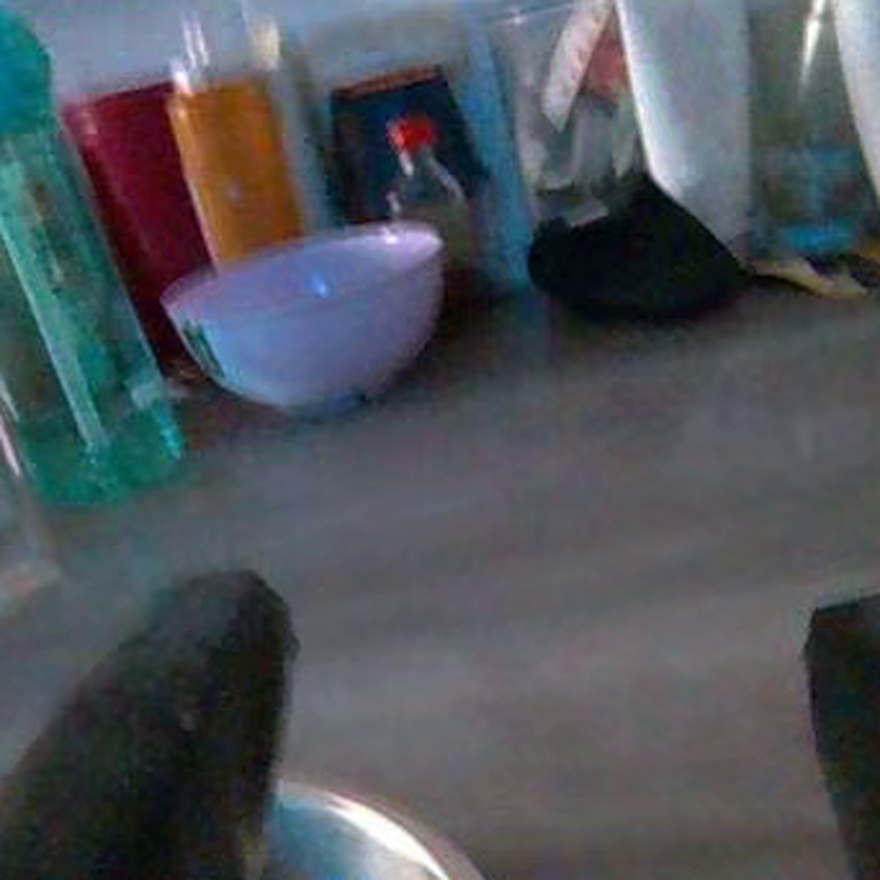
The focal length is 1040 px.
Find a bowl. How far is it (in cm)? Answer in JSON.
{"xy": [307, 328], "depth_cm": 43.6}
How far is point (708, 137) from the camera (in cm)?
48.4
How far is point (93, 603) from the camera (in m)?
0.339
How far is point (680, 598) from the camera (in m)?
0.271
